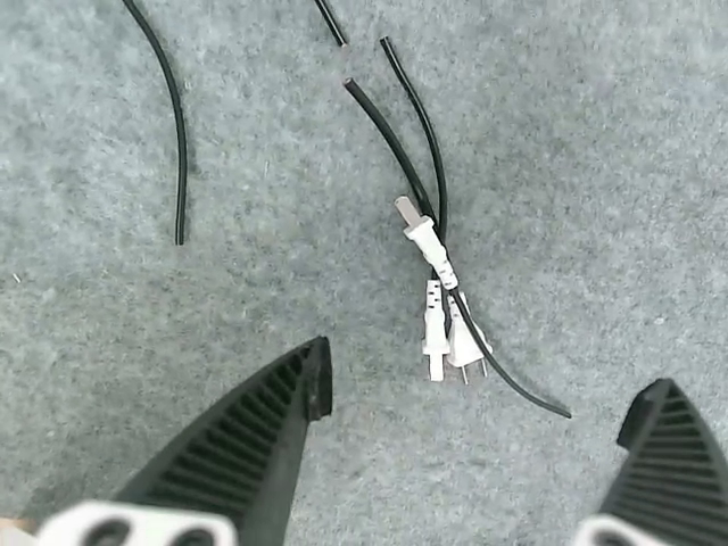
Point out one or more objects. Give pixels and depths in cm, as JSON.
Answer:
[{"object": "black-corded white two-prong plugs", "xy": [432, 323], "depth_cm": 26.9}]

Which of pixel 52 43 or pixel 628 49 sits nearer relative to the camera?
pixel 52 43

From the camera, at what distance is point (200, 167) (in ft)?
0.794

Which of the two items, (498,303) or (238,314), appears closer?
(238,314)

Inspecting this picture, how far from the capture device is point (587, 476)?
333 millimetres

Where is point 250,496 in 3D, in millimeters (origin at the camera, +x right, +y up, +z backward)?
(-20, -37, -84)

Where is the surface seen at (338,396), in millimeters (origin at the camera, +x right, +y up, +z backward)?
(-20, -67, -279)

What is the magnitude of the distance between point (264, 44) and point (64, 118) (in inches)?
3.71

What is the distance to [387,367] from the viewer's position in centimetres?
28.5

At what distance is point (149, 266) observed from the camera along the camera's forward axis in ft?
0.798

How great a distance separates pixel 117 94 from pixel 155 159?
0.031 metres

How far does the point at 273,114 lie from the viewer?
0.812ft

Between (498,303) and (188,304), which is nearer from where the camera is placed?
(188,304)

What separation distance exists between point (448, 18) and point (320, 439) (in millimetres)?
232

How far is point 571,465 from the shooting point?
1.076 ft

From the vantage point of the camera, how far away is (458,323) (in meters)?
0.280

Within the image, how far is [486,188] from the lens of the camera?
284 mm

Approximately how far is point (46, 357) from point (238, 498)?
7.84 inches
